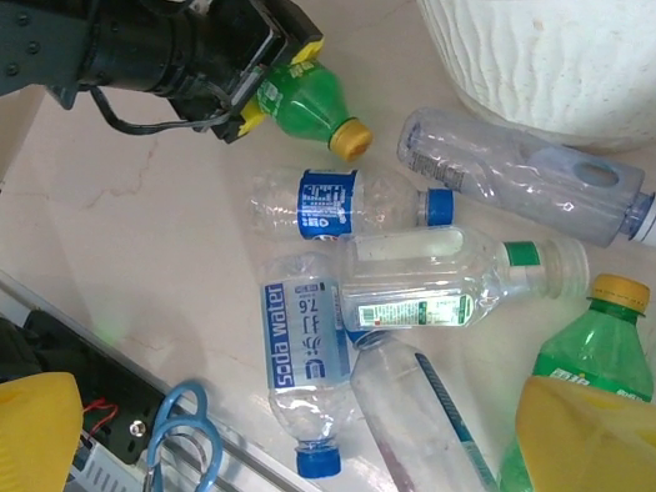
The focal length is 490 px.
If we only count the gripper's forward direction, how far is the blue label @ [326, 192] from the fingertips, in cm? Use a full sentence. The remaining forward travel before the fingers are even with the blue label @ [326, 192] is 26.9 centimeters.
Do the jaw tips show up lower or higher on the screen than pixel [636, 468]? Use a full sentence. The jaw tips are higher in the photo.
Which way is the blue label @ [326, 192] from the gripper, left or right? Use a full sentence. Relative to the gripper, the blue label @ [326, 192] is on the right.
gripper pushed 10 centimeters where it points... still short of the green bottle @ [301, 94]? Yes
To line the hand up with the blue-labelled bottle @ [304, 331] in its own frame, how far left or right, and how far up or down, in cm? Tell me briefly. Move 0.5 centimeters to the right and 15.5 centimeters down.
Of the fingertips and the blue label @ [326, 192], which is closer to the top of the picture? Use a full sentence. The blue label @ [326, 192] is nearer the top of the picture than the fingertips.
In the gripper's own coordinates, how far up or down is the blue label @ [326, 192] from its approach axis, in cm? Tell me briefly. Move the gripper 7.1 centimeters down.
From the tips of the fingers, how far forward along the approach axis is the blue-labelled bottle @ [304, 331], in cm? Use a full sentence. The approach-axis offset between the TCP and the blue-labelled bottle @ [304, 331] is 21.2 centimeters.
